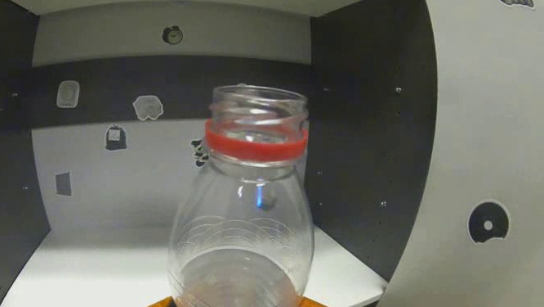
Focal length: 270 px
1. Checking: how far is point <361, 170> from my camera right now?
359 mm
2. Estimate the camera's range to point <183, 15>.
361 mm
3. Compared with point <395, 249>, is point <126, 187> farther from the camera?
yep
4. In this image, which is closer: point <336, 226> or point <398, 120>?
point <398, 120>
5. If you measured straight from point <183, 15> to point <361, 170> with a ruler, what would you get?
391 mm
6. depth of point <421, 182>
255 mm
